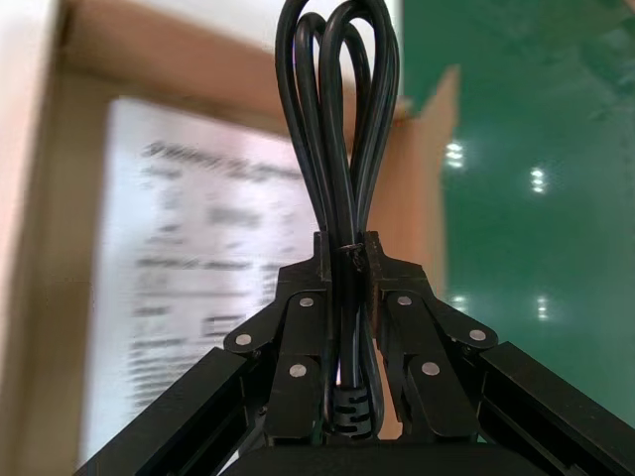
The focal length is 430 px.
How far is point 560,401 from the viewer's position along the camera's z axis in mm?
81

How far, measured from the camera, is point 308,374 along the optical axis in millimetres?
86

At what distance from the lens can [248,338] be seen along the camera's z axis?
10.0 cm

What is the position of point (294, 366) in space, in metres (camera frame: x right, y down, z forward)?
(-0.005, 0.026, 0.089)

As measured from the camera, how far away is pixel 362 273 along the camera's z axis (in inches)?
5.61

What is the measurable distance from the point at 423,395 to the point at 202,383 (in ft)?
0.141

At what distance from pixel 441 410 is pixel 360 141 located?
0.304 ft

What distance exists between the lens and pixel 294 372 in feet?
0.285

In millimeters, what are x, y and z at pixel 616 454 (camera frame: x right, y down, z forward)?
(49, 36, 70)

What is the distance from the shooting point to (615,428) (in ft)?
0.245

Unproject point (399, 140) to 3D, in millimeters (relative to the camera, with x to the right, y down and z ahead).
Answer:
(57, -69, 304)

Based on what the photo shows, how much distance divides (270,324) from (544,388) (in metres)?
0.061

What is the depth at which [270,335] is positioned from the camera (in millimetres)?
101

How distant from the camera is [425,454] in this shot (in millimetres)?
65

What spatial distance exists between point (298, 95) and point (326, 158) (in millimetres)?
23

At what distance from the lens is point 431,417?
7.6 centimetres

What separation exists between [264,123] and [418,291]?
171 mm
